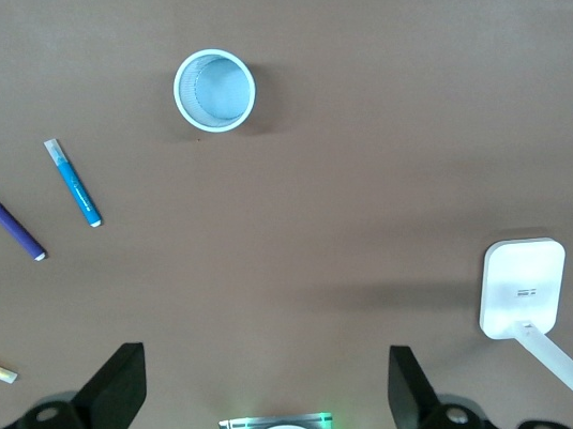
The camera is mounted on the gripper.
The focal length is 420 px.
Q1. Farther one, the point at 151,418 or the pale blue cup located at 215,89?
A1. the point at 151,418

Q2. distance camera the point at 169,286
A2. 645 mm

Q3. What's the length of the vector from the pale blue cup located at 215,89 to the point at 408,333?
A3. 482 mm

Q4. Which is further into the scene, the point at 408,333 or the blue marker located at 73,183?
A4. the point at 408,333

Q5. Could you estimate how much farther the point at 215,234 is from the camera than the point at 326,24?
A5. 91 mm

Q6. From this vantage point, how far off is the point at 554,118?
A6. 567 mm

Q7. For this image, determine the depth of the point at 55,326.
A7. 666 mm

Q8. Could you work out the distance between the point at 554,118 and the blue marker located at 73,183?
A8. 684 mm

